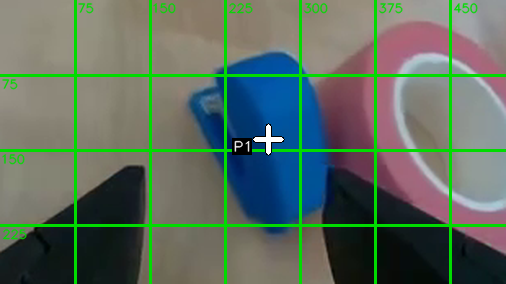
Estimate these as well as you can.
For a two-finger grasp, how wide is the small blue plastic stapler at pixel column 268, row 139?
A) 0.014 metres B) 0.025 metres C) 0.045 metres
B
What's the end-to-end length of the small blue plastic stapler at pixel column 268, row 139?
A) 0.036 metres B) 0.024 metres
A
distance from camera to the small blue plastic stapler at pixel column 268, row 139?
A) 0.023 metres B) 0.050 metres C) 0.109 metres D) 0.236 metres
C
